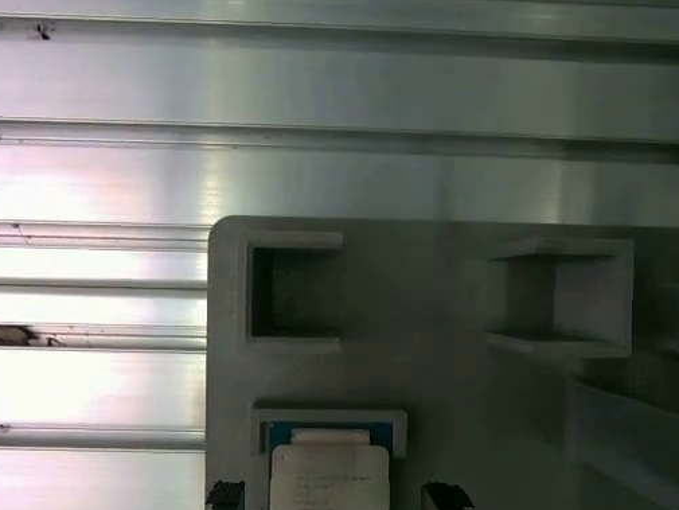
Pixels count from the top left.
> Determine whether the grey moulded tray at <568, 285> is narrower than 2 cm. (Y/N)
N
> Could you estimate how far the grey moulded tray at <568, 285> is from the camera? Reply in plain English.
From where the picture was taken, the grey moulded tray at <568, 285> is about 0.195 m away.
